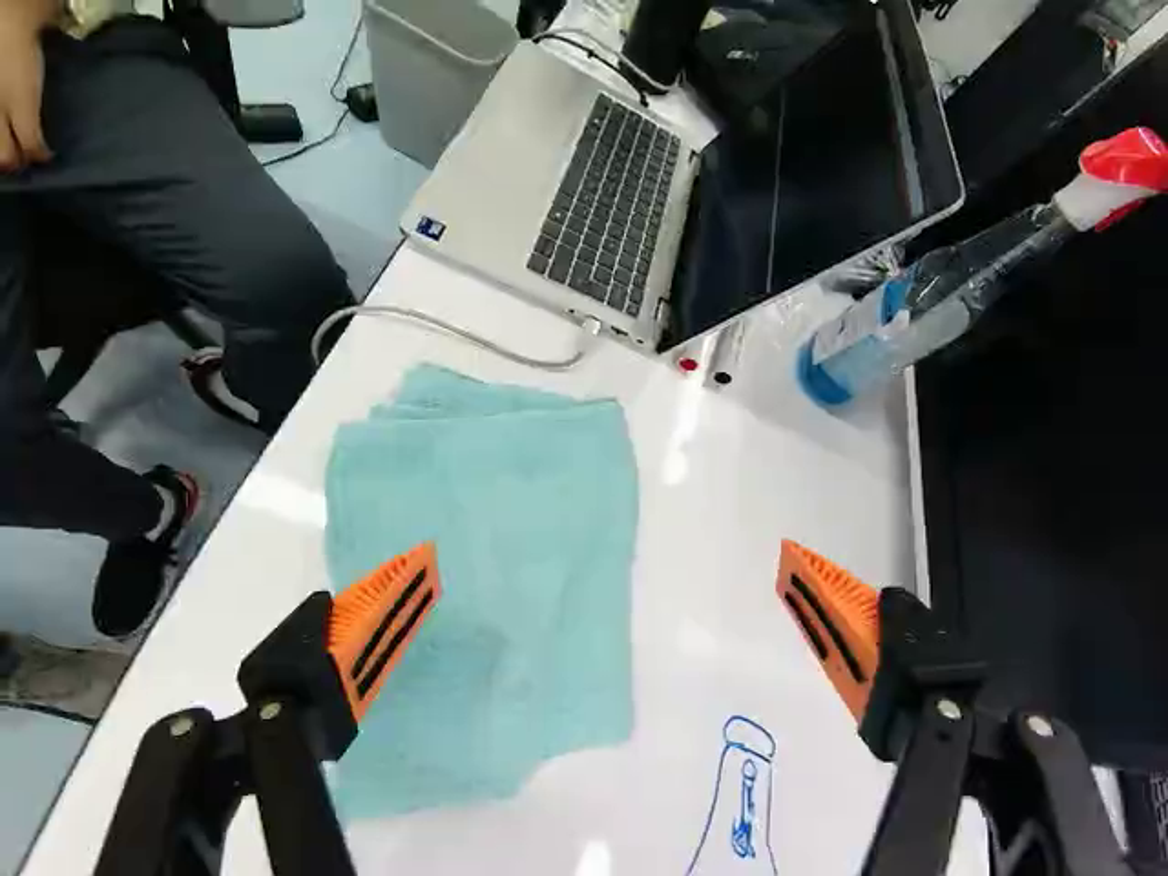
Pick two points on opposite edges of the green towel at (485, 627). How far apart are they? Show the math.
Physical size: about 24.6 cm
Endpoints: (476, 380), (492, 797)
Size in the image = sqrt((492 - 476)^2 + (797 - 380)^2) = 417 px
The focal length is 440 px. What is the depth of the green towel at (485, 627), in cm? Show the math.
Distance from the camera = focal length * physical size / size in the image = 440 * 24.6 / 417 = 26.0 cm
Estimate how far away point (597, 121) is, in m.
0.45
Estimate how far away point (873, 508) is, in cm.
42.7
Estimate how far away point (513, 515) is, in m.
0.27
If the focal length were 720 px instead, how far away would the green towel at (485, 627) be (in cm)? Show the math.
Distance from the camera = focal length * physical size / size in the image = 720 * 24.6 / 417 = 42.5 cm
